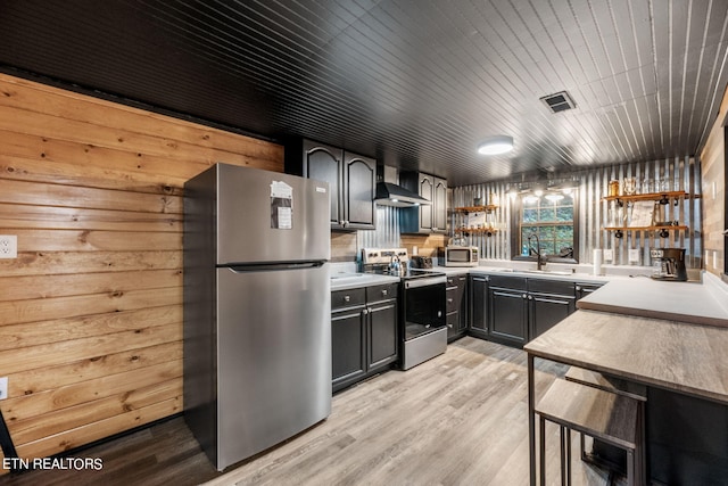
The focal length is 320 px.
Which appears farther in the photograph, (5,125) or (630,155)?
(630,155)

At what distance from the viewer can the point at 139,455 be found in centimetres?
195

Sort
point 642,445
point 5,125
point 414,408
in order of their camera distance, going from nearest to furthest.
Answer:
point 642,445, point 5,125, point 414,408

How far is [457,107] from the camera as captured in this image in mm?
2293

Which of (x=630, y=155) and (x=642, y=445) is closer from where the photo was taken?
(x=642, y=445)

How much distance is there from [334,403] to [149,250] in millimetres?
1788

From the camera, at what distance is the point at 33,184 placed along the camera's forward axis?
184 centimetres

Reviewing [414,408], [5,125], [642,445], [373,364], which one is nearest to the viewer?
[642,445]

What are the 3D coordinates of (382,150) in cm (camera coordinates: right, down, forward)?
(19, -94, 328)

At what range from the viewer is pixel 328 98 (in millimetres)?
2115

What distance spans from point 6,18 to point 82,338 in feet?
5.51

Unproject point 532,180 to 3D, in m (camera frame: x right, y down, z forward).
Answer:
(2.33, -0.86, 4.41)

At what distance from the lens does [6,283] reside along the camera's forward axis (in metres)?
1.77

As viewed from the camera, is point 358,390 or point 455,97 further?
point 358,390

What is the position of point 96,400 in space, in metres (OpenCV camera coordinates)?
(-1.70, 1.00, 2.04)

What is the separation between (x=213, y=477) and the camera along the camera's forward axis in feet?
5.78

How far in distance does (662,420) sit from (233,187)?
2.49 meters

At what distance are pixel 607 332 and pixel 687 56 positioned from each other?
1.45 meters

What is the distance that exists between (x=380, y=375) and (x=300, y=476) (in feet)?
4.56

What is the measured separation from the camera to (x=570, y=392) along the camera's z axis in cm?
148

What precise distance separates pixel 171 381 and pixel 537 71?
3.13 m

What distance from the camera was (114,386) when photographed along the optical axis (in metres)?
2.10

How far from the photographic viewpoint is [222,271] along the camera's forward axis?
1805mm
